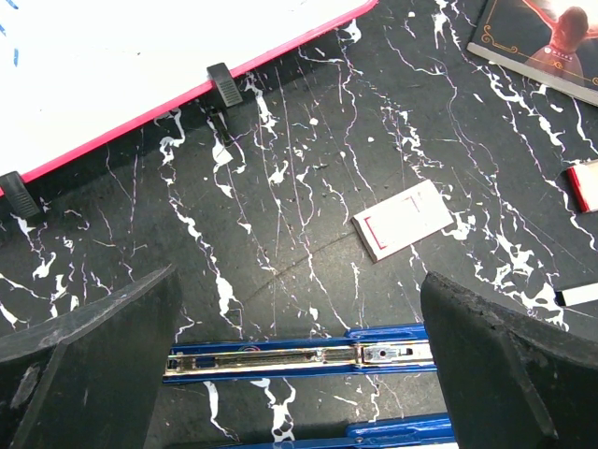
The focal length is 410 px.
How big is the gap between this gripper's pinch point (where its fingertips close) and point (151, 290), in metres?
0.052

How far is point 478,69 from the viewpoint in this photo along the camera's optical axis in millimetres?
348

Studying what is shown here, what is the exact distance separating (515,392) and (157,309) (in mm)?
100

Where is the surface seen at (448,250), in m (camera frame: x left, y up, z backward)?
(-0.118, -0.020, -0.316)

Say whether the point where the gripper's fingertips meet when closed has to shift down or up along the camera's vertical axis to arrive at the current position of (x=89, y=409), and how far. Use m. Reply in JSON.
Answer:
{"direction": "down", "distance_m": 0.021}

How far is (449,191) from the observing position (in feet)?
1.067

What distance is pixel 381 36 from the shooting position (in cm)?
35.1

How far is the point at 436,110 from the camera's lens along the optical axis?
0.339 meters

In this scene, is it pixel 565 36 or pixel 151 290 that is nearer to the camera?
pixel 151 290

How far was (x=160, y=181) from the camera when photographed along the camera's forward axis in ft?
1.047

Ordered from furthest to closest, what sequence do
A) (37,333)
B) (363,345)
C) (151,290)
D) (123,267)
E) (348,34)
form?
1. (348,34)
2. (123,267)
3. (363,345)
4. (151,290)
5. (37,333)

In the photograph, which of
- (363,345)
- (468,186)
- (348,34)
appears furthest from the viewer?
(348,34)

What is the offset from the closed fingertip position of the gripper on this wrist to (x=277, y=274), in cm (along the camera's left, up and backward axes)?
(1.5, -1.9, -15.9)

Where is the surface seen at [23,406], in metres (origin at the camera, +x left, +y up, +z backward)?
(0.046, -0.031, -0.068)

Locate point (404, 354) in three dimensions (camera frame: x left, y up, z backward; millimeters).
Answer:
(-72, -88, -273)

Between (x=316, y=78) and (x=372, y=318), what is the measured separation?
20.2 cm

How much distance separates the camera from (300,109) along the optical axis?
1.099 ft

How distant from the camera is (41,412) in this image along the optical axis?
7.2 centimetres

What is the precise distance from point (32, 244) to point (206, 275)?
0.135 metres

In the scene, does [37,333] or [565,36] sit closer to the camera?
[37,333]

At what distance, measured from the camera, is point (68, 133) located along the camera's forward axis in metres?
0.271

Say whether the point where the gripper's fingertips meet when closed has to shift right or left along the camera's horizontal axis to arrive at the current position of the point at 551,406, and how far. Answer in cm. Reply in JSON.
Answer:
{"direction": "right", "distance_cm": 4.4}

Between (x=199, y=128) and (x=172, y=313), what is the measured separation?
8.62 inches

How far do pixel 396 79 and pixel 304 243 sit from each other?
16.3 centimetres

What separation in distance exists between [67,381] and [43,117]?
242 mm

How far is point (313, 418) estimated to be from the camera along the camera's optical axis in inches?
11.35

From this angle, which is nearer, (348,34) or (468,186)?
(468,186)
